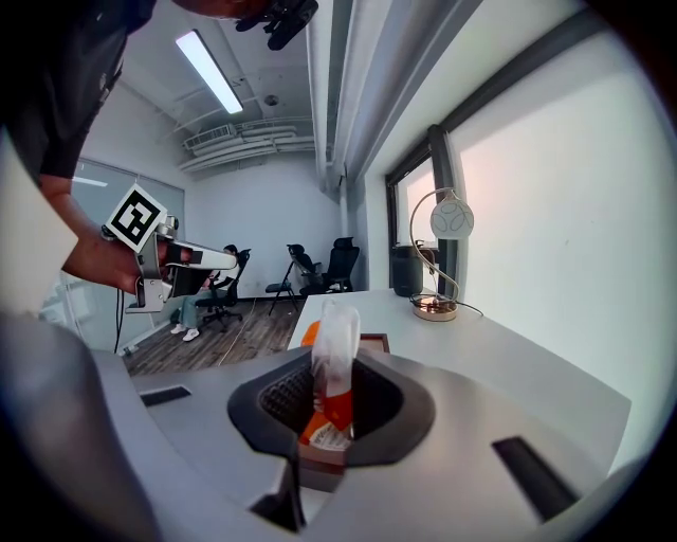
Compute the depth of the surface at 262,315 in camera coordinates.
237 centimeters
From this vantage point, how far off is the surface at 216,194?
253 centimeters
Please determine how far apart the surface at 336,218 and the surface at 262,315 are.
211 centimeters
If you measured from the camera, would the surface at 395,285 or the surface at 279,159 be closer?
the surface at 395,285
